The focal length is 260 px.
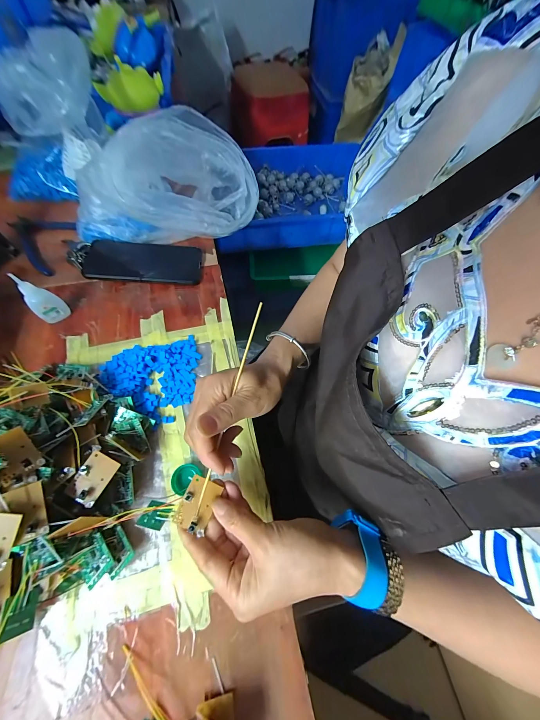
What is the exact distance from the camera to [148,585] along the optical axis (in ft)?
0.852

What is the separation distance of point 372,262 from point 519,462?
0.154m

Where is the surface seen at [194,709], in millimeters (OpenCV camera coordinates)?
(-66, 304, 225)

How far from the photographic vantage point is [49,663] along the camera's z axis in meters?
0.238

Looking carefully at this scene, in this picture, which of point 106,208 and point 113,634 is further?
point 106,208

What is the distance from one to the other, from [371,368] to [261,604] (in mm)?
194

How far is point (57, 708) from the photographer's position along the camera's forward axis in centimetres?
22.7

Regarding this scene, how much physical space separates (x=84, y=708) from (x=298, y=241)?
3.379ft

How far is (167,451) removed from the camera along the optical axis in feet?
1.023

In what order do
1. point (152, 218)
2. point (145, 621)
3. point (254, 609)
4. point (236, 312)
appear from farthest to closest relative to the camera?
1. point (236, 312)
2. point (152, 218)
3. point (145, 621)
4. point (254, 609)

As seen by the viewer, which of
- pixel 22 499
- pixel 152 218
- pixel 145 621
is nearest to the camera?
pixel 22 499

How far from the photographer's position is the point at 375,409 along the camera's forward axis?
0.208m

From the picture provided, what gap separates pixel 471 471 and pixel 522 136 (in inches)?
7.21

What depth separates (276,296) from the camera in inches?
43.78

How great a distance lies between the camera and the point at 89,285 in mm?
422

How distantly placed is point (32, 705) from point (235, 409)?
1.047 feet

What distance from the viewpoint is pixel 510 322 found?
0.487 ft

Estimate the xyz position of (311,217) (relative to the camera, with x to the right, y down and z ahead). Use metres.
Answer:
(0.137, -0.468, 0.851)

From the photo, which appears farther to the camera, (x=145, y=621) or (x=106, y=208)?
(x=106, y=208)

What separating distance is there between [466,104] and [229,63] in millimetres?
2557

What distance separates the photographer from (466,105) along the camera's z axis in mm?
165

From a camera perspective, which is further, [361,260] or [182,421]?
[182,421]

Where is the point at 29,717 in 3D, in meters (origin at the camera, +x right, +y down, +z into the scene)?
(-0.208, 0.309, 0.224)
